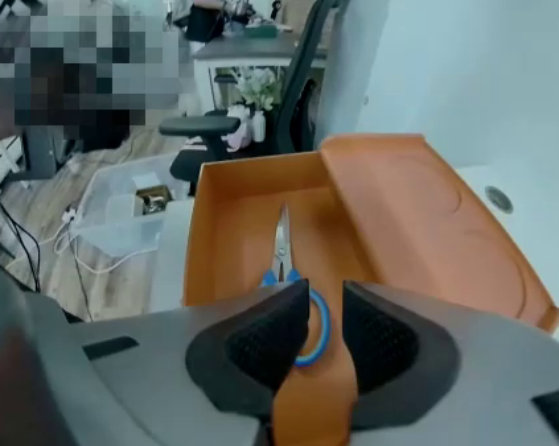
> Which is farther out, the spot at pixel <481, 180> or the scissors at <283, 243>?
spot at pixel <481, 180>
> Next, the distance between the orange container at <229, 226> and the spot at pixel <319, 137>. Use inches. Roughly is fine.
32
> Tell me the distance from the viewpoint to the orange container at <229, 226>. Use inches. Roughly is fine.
9
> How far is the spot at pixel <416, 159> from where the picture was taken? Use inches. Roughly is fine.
7
